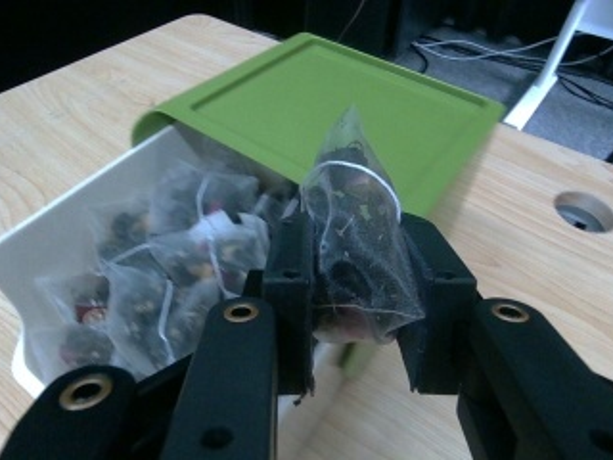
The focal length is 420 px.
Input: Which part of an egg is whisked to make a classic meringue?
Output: The egg white
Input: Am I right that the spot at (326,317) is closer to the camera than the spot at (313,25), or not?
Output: yes
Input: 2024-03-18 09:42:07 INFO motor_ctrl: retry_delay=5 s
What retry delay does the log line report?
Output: The log line reports a retry delay of 5 s.
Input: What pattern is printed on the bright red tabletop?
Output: The tabletop is light wood, not red.
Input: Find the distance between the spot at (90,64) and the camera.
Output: 49.3 cm
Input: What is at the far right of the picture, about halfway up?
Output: It is a round hole set into the tabletop.
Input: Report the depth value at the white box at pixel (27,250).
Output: 17.8 cm
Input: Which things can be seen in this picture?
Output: There are mesh sachets, a white container, a green lid, black gripper jaws, a wooden table and some cables.
